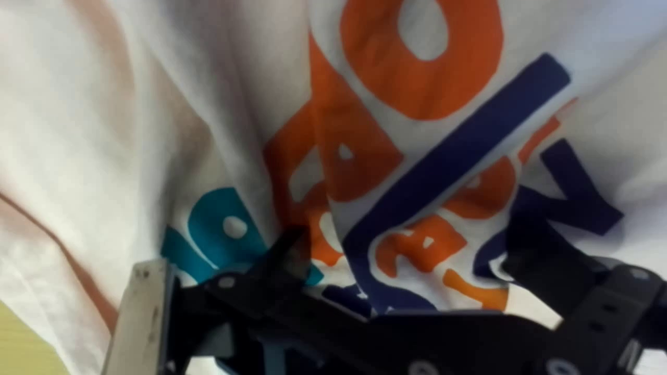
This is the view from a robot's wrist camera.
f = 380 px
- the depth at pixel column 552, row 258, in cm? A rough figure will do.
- 13 cm
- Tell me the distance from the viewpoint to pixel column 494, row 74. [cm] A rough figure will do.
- 12 cm
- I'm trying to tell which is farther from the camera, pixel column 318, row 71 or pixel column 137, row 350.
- pixel column 318, row 71
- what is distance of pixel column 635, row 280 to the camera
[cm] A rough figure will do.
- 11 cm
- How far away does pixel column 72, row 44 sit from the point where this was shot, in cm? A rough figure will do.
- 12 cm
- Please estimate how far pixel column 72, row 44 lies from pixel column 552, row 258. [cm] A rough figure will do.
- 17 cm
